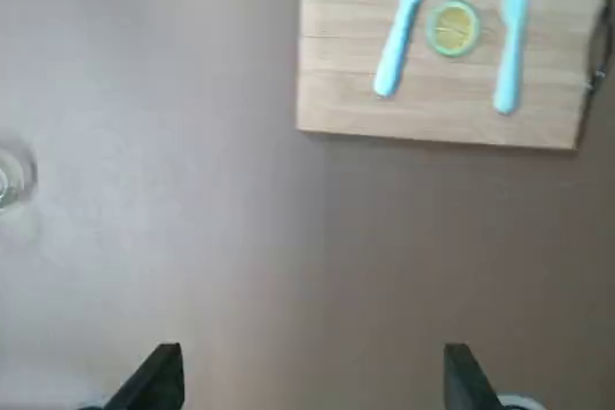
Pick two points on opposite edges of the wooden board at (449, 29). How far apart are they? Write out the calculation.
Physical span ≈ 32.7 cm
Opposite edges: (301, 22), (590, 37)
Span in pixels = √((590 − 301)² + (37 − 22)²) = 289 px
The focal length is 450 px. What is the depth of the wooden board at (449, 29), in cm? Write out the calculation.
Distance = focal length × physical span ÷ span in pixels = 450 × 32.7 ÷ 289 = 50.9 cm
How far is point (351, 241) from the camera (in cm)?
58.6
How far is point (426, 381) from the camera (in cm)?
63.0
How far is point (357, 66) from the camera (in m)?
0.520
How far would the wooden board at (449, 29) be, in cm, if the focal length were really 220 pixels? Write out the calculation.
Distance = focal length × physical span ÷ span in pixels = 220 × 32.7 ÷ 289 = 24.9 cm
